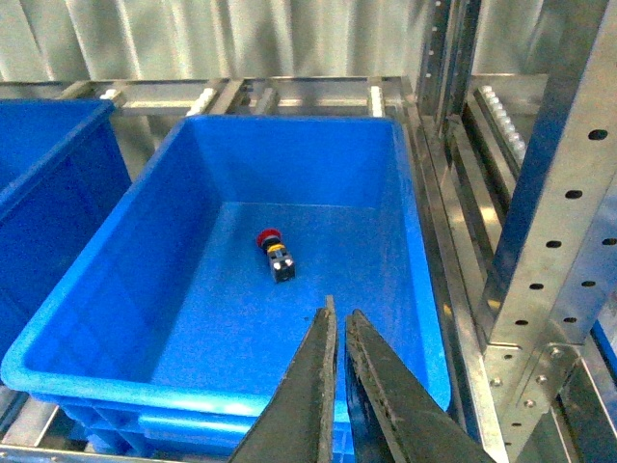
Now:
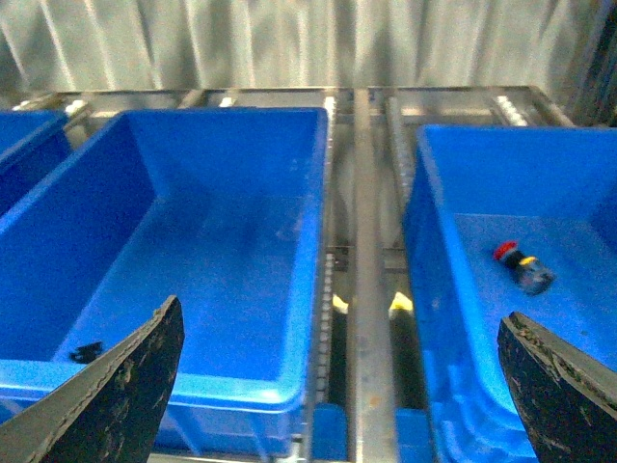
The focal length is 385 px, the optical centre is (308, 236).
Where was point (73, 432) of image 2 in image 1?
on the gripper
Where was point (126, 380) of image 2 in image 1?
on the gripper
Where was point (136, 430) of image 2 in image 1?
on the gripper
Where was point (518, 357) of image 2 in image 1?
on the gripper
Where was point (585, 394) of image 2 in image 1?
on the gripper
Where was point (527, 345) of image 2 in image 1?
on the gripper
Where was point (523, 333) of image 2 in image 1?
on the gripper
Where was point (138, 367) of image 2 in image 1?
on the gripper
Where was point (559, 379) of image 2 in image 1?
on the gripper
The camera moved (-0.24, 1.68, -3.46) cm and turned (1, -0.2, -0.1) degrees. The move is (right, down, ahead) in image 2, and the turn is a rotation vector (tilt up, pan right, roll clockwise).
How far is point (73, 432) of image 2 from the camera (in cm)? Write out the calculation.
In image 1: it moves with the camera, so can't triangulate
Depth by eye ~ 6.1 cm
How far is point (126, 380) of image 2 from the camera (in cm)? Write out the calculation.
In image 1: it moves with the camera, so can't triangulate
Depth by eye ~ 7.4 cm
